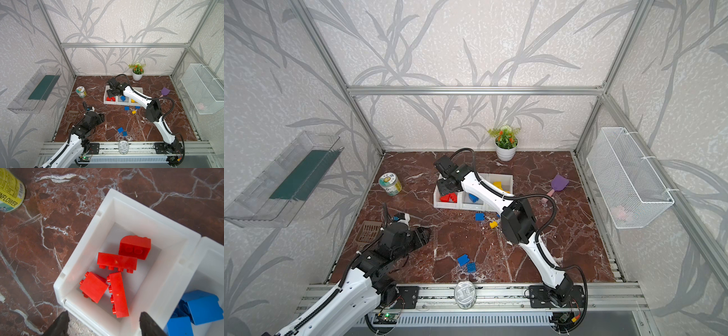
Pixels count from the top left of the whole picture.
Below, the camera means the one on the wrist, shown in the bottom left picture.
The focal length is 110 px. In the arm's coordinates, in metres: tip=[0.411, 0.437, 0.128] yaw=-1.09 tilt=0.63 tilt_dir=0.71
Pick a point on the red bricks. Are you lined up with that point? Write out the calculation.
Red bricks: pixel (117, 260)
Spot straight below the gripper: (110, 295)
Gap right in the image ≈ 0.011 m
Gap up in the image ≈ 0.052 m
Image right, in the arm's axes = (cos(yaw), sin(yaw)) = (cos(-1.09), sin(-1.09)) = (0.462, -0.887)
Image up, in the arm's axes = (-sin(yaw), cos(yaw)) = (0.887, 0.462)
Move = gap right × image right + gap up × image up = 0.011 × (0.462, -0.887) + 0.052 × (0.887, 0.462) = (0.051, 0.014) m
Goal = tip + move = (0.411, 0.437) + (0.051, 0.014) = (0.462, 0.451) m
Distance to move = √(0.051² + 0.014²) = 0.053 m
Lined up (within 0.02 m)? 0.053 ≥ 0.02, so no
